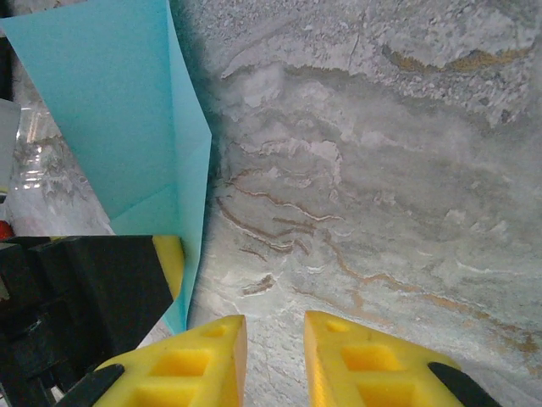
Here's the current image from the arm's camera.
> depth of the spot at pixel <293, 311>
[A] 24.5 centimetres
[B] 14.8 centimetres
B
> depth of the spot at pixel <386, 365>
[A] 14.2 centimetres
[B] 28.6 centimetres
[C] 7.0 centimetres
C
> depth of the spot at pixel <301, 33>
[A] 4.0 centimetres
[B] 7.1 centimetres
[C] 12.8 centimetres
C
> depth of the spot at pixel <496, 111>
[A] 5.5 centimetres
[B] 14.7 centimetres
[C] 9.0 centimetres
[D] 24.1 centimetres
C
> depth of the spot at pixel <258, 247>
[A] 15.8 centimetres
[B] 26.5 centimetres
A
